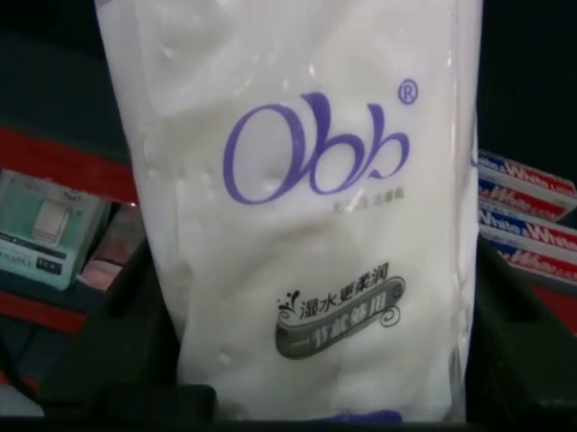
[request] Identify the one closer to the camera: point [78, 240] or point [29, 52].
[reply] point [29, 52]
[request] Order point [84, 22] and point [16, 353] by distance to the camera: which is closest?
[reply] point [84, 22]
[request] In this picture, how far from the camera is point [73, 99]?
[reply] 38.2 cm
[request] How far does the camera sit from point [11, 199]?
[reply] 65.1 cm
